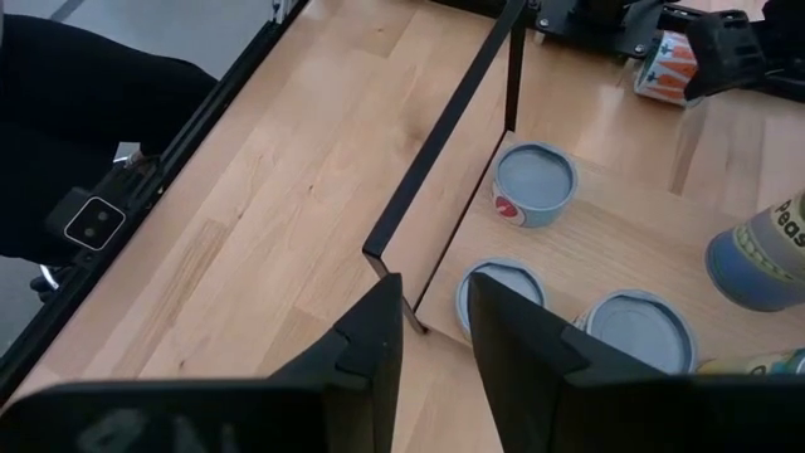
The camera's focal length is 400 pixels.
> sideways + vertical offset from gripper axis to the can at pixel x=633, y=320
A rough figure will do.
14 centimeters right, 9 centimeters down
> How far must the jaws travel forward to reach the level of the can at pixel x=633, y=320? A rough figure will do.
12 centimeters
